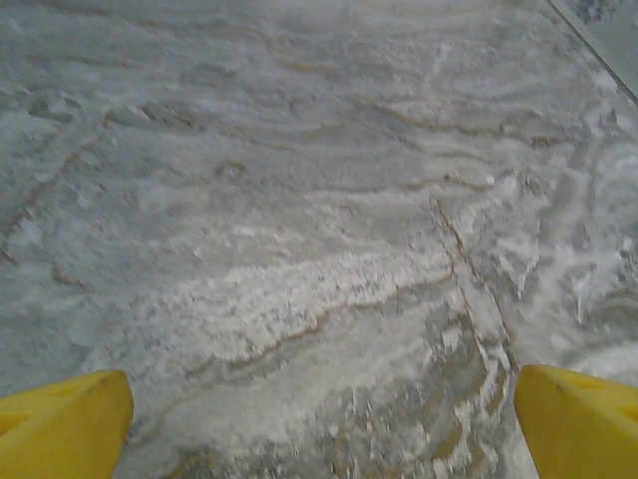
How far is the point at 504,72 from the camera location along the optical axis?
239 millimetres

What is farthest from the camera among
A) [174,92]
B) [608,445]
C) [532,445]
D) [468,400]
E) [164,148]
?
[174,92]

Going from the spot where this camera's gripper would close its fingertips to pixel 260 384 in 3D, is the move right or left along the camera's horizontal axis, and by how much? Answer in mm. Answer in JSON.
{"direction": "left", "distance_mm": 21}

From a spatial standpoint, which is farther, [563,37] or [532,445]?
[563,37]

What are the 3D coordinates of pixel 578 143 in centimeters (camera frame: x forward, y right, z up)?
(20.5, 13.8, 5.2)

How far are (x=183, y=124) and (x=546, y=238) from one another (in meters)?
0.182

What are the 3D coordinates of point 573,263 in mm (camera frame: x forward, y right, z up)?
(162, 107, -10)

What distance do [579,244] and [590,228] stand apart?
1.3 centimetres

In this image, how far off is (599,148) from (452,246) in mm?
113

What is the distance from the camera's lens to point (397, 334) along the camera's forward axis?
5.57 inches

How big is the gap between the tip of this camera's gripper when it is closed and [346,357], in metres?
0.044

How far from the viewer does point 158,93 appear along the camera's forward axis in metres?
0.212

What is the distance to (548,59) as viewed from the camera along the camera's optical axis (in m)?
0.250

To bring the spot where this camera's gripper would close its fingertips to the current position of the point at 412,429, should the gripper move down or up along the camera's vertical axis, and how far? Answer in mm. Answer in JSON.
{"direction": "down", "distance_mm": 25}

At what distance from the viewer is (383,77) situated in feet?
0.755

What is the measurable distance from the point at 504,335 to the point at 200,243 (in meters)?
0.123

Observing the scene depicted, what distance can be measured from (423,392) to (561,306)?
6.8 cm

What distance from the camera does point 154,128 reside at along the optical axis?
0.197 meters

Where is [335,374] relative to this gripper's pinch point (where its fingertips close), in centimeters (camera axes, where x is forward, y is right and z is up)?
(4.0, 0.4, -1.1)

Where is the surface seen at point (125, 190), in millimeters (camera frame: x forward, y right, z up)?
(174, -88, 22)

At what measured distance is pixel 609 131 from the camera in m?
0.212

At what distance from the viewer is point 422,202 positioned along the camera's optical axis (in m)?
0.177

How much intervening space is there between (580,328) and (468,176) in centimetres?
8.2

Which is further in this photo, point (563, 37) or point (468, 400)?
point (563, 37)

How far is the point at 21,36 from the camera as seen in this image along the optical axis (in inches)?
9.30

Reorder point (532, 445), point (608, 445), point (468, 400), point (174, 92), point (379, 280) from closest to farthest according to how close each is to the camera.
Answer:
point (608, 445)
point (532, 445)
point (468, 400)
point (379, 280)
point (174, 92)

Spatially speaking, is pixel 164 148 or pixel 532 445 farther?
pixel 164 148
